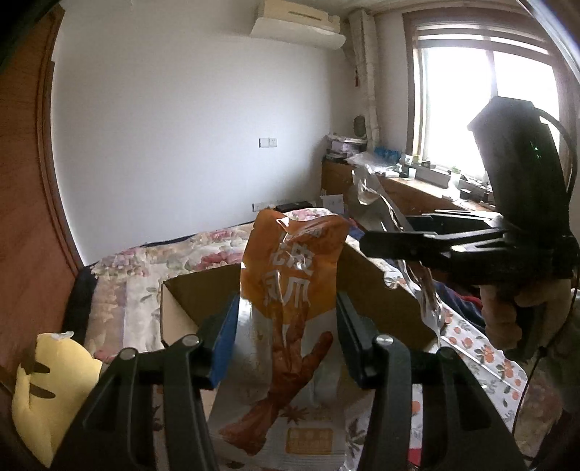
Range to the surface at (273, 174)? Use a full sentence.

The estimated depth of the surface at (273, 174) from the camera is 2.02 metres.

Could you work out the distance between the open cardboard box @ (381, 312) and the orange chicken-feet packet @ (290, 308)? Use a full sentence.

The distance of the open cardboard box @ (381, 312) from the orange chicken-feet packet @ (290, 308) is about 0.25 metres.

If you measured from the camera, how much farther would the open cardboard box @ (381, 312) be than the orange chicken-feet packet @ (290, 308)? Use a full sentence.

The difference in camera distance, the open cardboard box @ (381, 312) minus the orange chicken-feet packet @ (290, 308), is 0.20 metres.

how much behind the surface at (442, 229) is the surface at (400, 140)
Use a full sentence.

The front-to-back separation from the surface at (442, 229) back to the surface at (400, 140) is 1.50 metres.

Is the surface at (312, 69) nearer the camera than the surface at (242, 248), or is it the reverse? Use a full sentence.

Between the surface at (312, 69) and the surface at (242, 248), the lens is nearest to the surface at (242, 248).

How far does the surface at (339, 62) lie from the point of view of this shot? Use a full sentence.

The surface at (339, 62) lies at roughly 1.71 metres from the camera.

Please compute the straight-line distance between the surface at (339, 62) and the surface at (312, 69). Use a full sentence.

A straight line from the surface at (339, 62) to the surface at (312, 69) would be 0.36 metres long.

Estimate depth: the surface at (178, 221). Use a full sentence.

From the look of it, the surface at (178, 221) is 1.79 metres from the camera.

